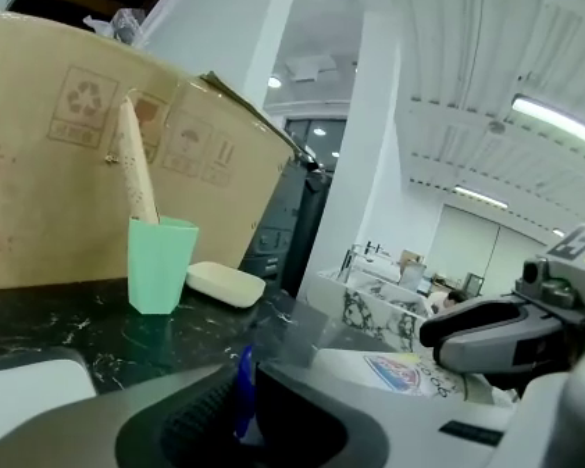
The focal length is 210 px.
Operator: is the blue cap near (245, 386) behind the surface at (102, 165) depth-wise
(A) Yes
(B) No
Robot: B
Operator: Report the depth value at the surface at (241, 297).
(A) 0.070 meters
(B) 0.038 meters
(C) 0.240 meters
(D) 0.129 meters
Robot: C
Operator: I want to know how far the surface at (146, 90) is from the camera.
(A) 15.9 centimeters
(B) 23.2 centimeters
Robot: A
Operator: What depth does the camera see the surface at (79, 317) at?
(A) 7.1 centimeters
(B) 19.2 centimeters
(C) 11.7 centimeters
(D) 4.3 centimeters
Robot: C
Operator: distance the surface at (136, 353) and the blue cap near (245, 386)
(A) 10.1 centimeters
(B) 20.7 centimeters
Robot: A
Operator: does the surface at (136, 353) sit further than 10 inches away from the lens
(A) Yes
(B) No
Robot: B
